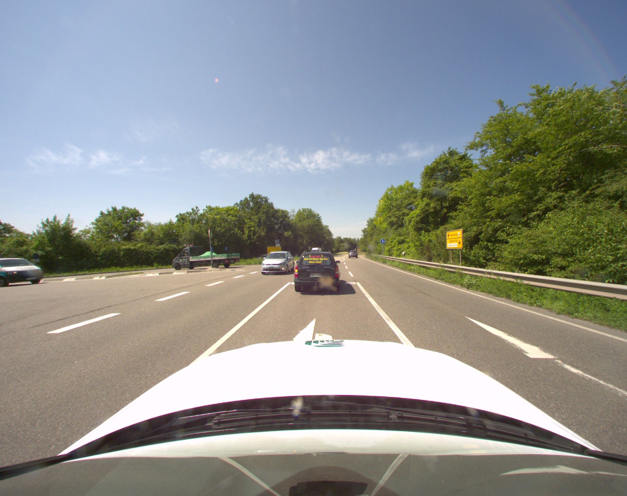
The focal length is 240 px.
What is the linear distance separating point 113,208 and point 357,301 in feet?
163

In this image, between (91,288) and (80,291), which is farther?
(91,288)

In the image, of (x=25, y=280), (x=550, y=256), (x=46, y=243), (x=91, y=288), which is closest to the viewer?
(x=550, y=256)

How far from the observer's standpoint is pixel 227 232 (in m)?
44.1

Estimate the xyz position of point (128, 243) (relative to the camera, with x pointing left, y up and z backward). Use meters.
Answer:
(27.21, 0.64, -36.41)

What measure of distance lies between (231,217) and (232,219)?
49 centimetres

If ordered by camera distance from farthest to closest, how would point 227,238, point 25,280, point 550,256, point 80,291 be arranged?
point 227,238
point 25,280
point 80,291
point 550,256

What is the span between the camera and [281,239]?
6339 cm

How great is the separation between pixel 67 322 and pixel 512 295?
11248 mm

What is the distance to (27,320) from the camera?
18.7 ft

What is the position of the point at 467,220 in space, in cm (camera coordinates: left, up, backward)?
(-861, 151, -1310)

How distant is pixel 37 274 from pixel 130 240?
2522 centimetres

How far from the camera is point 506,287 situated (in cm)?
714

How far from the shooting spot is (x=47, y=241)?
3121cm

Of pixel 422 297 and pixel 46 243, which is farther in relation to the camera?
pixel 46 243

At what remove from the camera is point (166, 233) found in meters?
37.8

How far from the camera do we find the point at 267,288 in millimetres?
9647

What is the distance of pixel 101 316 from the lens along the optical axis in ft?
19.0

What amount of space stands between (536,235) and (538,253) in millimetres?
1641

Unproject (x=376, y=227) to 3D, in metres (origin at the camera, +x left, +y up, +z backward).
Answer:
(-13.84, 4.43, -52.52)

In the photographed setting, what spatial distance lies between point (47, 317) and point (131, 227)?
1664 inches

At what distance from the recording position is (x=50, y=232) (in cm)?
3115

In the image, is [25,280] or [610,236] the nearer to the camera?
[610,236]
